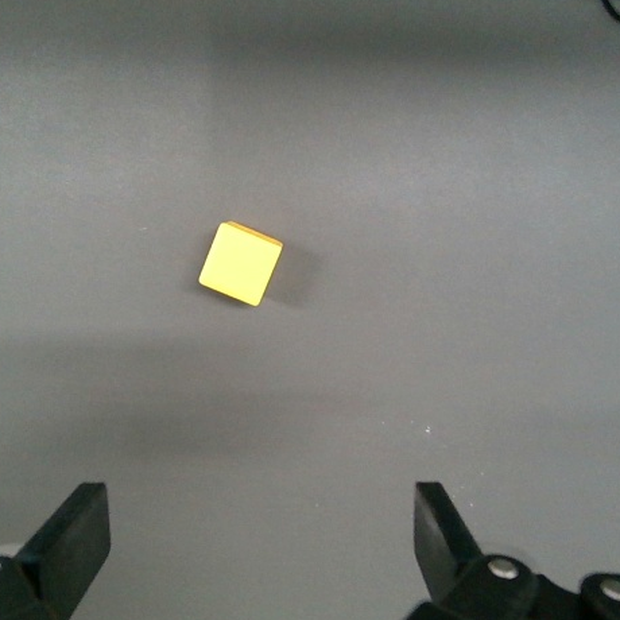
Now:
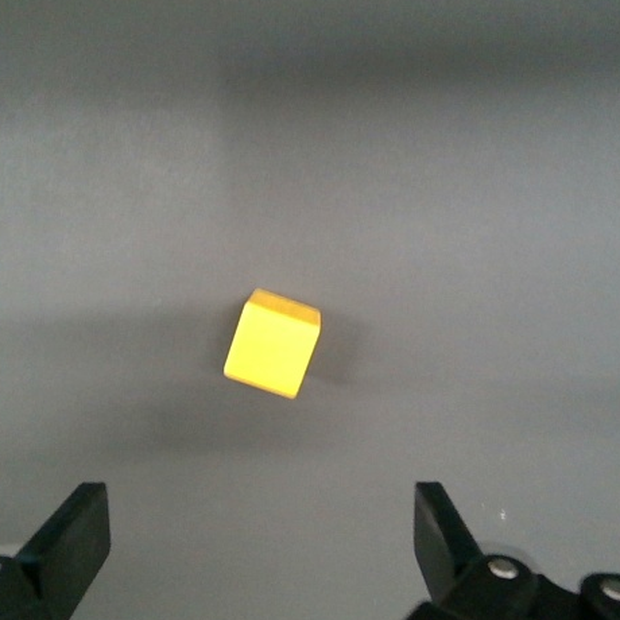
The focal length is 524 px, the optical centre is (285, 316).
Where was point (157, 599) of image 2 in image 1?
[125, 500]
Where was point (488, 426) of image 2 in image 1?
[419, 351]
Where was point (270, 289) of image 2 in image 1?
[241, 221]
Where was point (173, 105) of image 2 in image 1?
[168, 60]
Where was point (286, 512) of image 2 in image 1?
[244, 422]
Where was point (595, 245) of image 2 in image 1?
[508, 201]
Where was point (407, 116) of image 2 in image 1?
[362, 84]
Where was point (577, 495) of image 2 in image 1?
[490, 414]
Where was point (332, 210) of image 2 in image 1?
[296, 158]
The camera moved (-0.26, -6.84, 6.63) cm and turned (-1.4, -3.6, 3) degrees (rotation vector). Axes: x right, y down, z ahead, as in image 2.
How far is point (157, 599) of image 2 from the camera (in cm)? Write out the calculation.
Same point in image 1: (125, 500)
Lens distortion: small
Corrected for the turn = (125, 500) rotated by (1.4, 3.6, -3) degrees = (171, 490)
Disparity in y = 490 - 599 = -109 px
Pixels from centre = 490 - 316 = 174 px
Depth = (focal length * move down - pixels from centre * move ahead) / disparity = (524 * (-6.84) - 174 * 6.63) / (-109) = (-3584.16 - 1153.62) / (-109) = -4737.78 / (-109) = 43.5 cm
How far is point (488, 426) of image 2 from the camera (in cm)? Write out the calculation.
Same point in image 1: (419, 351)
Lens distortion: small
Corrected for the turn = (419, 351) rotated by (1.4, 3.6, -3) degrees = (456, 331)
Disparity in y = 331 - 426 = -95 px
Pixels from centre = 331 - 316 = 15 px
Depth = (focal length * move down - pixels from centre * move ahead) / disparity = (524 * (-6.84) - 15 * 6.63) / (-95) = (-3584.16 - 99.45) / (-95) = -3683.61 / (-95) = 38.8 cm
